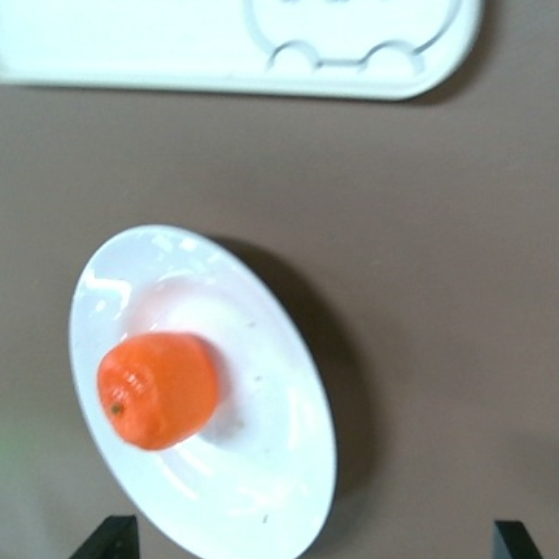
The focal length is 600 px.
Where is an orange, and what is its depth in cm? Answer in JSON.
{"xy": [158, 383], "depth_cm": 34.8}
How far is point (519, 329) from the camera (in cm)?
27.6
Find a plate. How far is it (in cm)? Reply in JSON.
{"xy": [240, 494], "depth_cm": 39.5}
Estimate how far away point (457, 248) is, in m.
0.28
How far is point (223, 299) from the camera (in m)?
0.36
